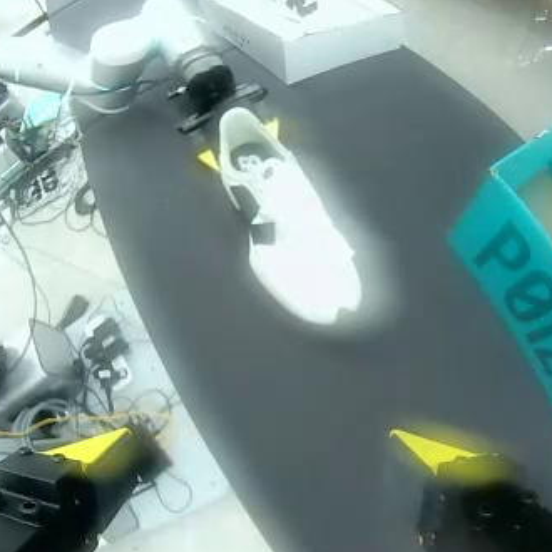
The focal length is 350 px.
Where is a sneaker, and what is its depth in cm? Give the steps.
Location: (285, 221)
Edge pixels: (250, 236), (317, 193)
Size in pixels = sqrt((317 - 250)^2 + (236 - 193)^2) = 80 px
True size: about 9.3 cm
Depth = focal length * true size / size in pixels = 350 * 9.3 / 80 = 40.7 cm
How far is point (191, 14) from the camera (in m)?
0.442
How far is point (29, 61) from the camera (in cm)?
39.9
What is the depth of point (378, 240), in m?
0.444
